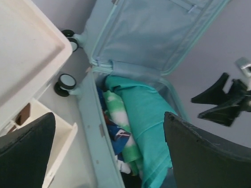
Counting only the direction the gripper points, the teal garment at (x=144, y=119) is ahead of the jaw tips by 18.5 cm.
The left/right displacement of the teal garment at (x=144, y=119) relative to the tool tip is 8.9 cm to the right.
